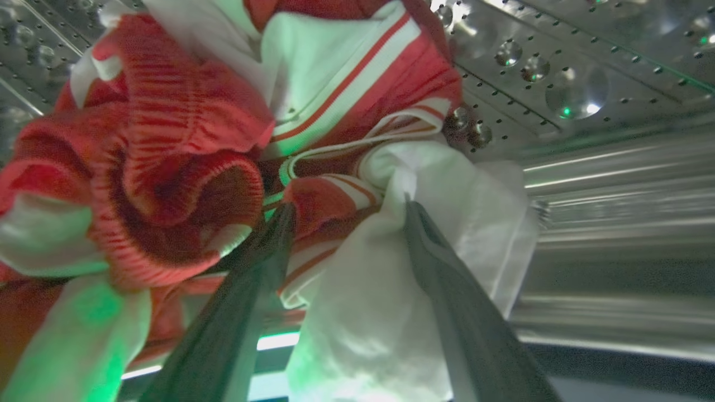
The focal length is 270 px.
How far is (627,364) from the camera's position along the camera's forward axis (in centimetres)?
17.5

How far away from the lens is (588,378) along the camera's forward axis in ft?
0.583

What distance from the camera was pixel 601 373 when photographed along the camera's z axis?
177 mm

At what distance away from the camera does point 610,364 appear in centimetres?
17.9

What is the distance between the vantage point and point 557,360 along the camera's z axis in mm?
198

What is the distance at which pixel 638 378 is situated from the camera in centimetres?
16.6

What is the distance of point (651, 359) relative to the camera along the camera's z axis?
0.563 ft

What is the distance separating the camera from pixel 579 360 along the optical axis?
0.626 feet
